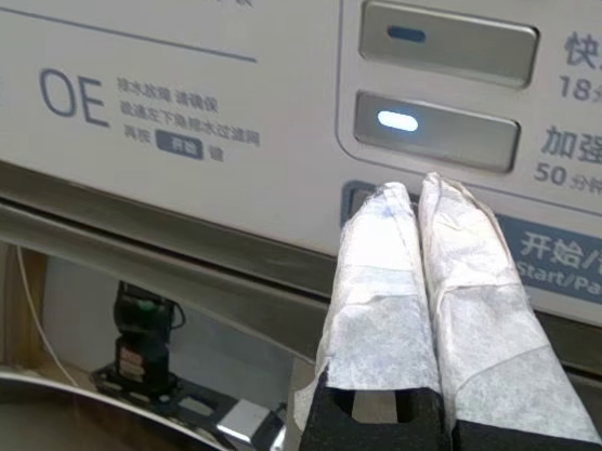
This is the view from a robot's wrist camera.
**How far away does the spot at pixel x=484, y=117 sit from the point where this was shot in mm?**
134 millimeters

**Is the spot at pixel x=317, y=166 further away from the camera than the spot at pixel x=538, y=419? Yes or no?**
Yes

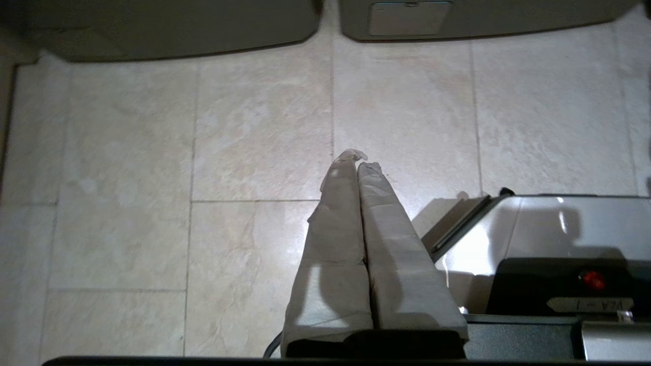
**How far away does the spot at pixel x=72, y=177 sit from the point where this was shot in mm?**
893 millimeters

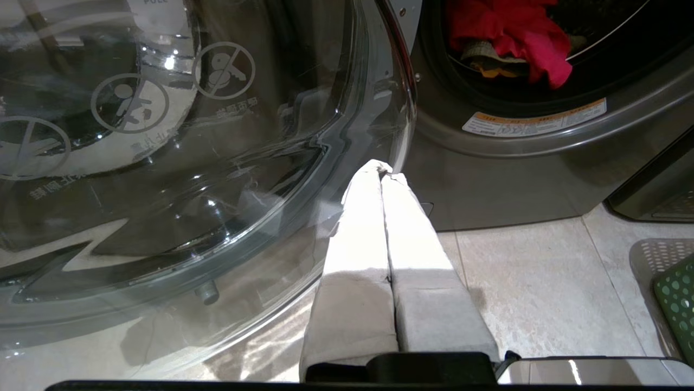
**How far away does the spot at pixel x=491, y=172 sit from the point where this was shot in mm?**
664 millimeters

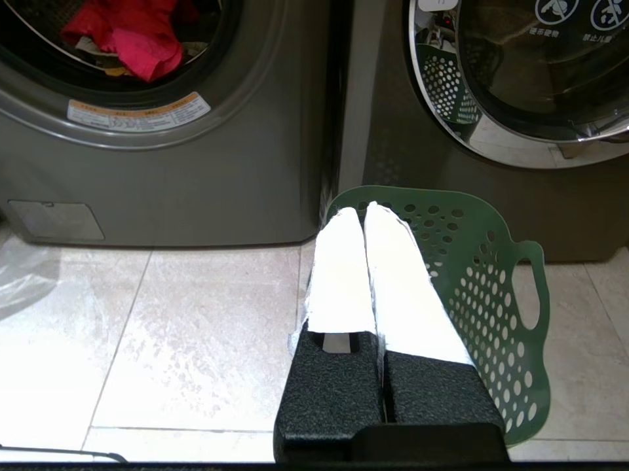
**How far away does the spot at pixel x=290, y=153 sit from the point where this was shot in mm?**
790 millimeters

